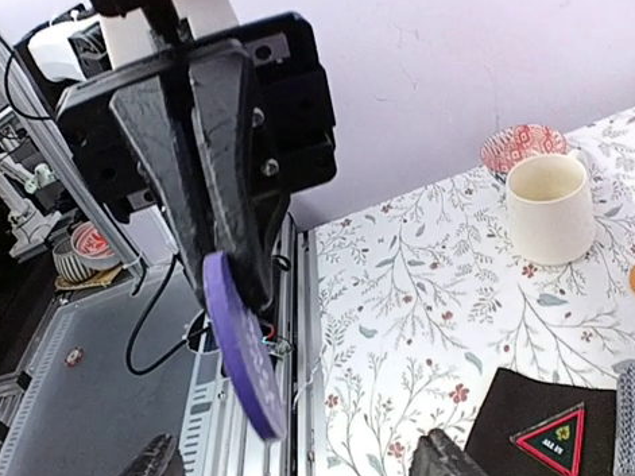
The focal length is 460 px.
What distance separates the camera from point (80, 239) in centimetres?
81.5

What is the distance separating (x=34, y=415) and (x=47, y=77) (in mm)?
533

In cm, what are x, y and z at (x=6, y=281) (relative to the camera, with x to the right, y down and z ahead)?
(-251.7, 37.6, 313.0)

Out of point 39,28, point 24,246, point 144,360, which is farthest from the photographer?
point 24,246

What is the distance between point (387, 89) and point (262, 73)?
527mm

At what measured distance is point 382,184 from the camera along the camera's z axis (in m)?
0.744

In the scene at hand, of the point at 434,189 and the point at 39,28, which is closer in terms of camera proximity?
the point at 39,28

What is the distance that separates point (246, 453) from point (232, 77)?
0.408 meters

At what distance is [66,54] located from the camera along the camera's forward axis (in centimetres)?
34.5

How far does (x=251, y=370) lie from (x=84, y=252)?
2.735ft

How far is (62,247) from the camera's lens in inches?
34.03

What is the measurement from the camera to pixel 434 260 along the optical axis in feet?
1.790

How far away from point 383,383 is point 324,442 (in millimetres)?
83

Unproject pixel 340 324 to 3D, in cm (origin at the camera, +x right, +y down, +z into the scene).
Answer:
(2.7, 10.0, 53.0)

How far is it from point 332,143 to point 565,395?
0.316 meters

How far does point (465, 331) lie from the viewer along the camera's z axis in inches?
17.61

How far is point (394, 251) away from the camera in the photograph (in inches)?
23.24

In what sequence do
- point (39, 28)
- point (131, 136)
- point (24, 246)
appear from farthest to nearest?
1. point (24, 246)
2. point (39, 28)
3. point (131, 136)

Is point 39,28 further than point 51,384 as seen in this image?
No

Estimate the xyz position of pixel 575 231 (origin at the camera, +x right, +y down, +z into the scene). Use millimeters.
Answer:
(268, -5, 428)

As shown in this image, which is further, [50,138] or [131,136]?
[50,138]

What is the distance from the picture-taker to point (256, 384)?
0.090 meters

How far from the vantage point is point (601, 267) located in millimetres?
424
